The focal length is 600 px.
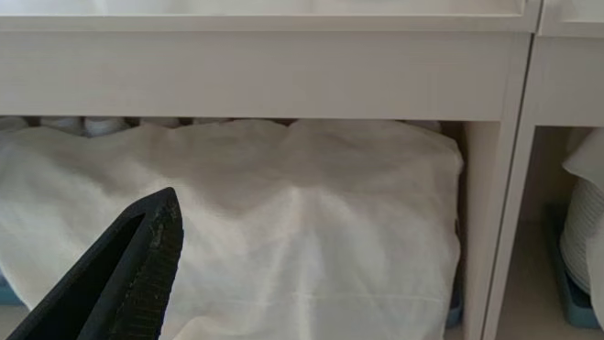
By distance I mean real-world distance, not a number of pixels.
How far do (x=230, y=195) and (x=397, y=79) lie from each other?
34.9 cm

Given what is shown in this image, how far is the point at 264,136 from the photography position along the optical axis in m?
0.932

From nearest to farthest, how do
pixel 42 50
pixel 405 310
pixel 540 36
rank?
1. pixel 540 36
2. pixel 42 50
3. pixel 405 310

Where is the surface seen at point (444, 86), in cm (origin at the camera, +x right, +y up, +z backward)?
(13.5, 7.8, -56.3)

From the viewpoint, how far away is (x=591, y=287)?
0.776 meters

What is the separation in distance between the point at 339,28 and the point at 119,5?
0.698 feet

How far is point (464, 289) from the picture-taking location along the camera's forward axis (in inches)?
32.09

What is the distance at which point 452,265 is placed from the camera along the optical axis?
0.812m

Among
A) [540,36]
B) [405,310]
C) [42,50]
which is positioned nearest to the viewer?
[540,36]

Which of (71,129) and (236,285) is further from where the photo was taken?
(71,129)

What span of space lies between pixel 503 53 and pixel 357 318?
43.6cm

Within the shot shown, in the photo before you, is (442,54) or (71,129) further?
(71,129)

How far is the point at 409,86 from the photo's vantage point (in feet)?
1.864

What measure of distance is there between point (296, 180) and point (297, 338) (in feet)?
0.729

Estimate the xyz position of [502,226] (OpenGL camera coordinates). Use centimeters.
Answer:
(22.4, -6.3, -64.8)

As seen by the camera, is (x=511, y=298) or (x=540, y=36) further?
(x=511, y=298)

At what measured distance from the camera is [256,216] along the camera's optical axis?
817mm

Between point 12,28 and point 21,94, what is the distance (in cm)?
7.2

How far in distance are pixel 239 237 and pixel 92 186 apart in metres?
0.242

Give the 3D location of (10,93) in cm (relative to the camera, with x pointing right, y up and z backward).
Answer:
(-29.4, 7.5, -63.9)

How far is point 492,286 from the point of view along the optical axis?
2.278 feet

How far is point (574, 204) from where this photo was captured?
2.806 ft

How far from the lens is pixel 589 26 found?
50.2 centimetres
